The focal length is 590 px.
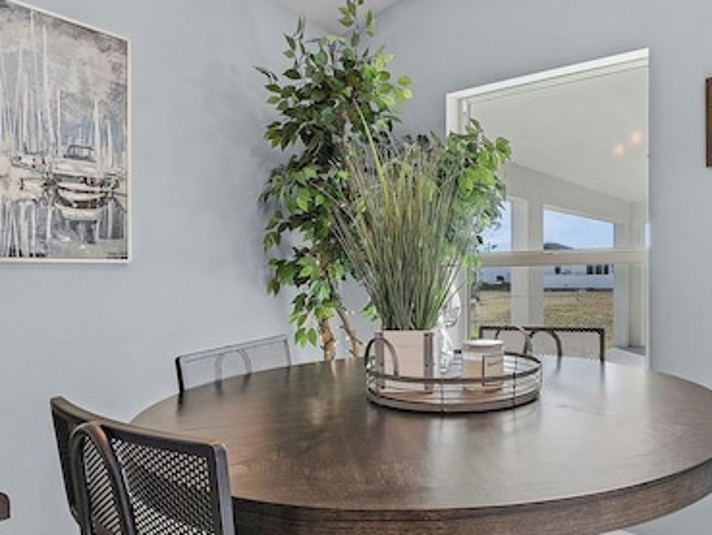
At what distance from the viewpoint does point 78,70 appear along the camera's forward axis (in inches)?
88.6

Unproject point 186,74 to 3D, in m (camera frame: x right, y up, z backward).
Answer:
(-0.65, 0.76, -2.58)

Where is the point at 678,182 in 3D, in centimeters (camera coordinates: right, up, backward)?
(121, 32, -209)

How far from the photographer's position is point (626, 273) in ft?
7.83

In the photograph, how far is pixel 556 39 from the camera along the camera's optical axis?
246 cm

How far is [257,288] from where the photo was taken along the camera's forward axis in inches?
111

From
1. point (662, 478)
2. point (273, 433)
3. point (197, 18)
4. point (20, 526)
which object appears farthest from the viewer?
point (197, 18)

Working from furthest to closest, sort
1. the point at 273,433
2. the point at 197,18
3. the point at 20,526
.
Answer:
the point at 197,18
the point at 20,526
the point at 273,433

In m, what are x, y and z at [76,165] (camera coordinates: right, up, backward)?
(-0.92, 0.34, -2.23)

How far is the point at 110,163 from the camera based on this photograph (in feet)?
7.61

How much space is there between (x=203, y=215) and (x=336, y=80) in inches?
30.7

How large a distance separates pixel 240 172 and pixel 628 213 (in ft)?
5.55

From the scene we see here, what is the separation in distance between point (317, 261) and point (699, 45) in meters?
1.72

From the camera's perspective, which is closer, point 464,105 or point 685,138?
point 685,138

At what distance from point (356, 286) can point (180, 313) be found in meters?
1.00

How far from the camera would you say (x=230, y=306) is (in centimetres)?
271

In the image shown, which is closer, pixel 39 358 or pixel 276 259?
pixel 39 358

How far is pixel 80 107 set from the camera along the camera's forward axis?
2249 millimetres

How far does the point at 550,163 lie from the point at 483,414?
1.86 meters

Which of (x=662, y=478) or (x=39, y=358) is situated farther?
(x=39, y=358)

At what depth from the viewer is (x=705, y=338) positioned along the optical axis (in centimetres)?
200

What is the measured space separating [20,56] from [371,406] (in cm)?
165

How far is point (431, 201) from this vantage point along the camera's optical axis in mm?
1265
